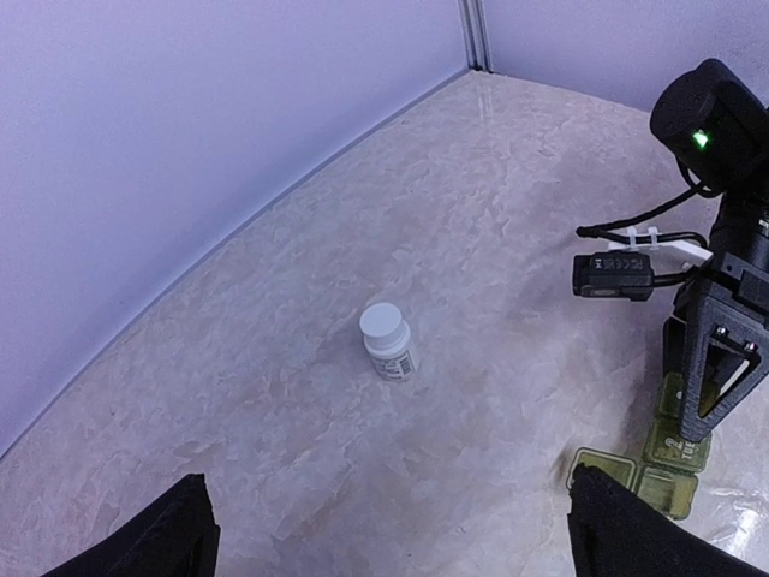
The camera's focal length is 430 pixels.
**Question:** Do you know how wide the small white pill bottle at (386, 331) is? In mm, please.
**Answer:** 33 millimeters

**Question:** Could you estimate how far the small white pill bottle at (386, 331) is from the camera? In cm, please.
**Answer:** 28 centimeters

